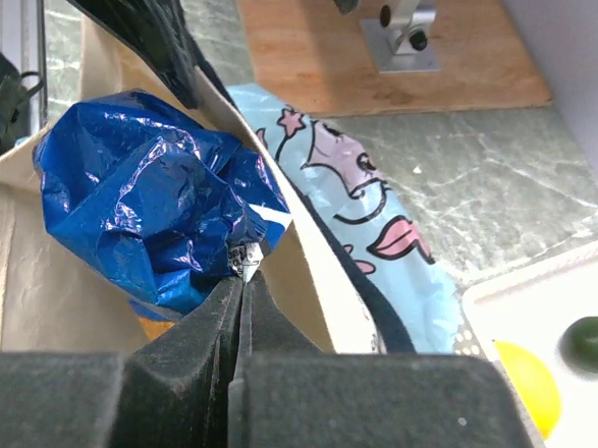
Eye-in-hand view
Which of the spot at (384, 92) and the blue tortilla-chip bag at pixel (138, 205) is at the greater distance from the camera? spot at (384, 92)
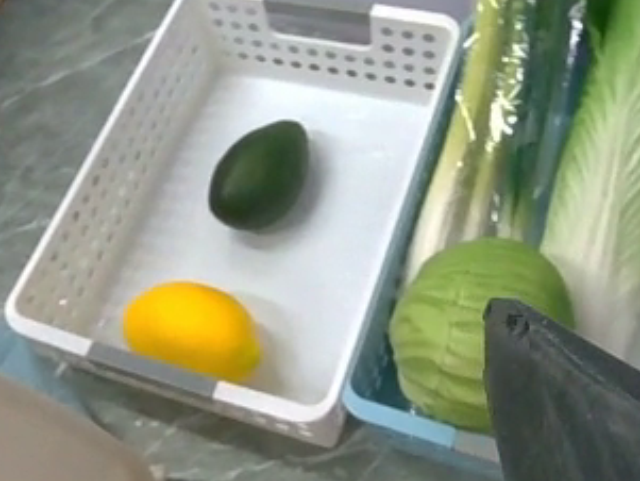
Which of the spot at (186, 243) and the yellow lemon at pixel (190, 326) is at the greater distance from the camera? spot at (186, 243)
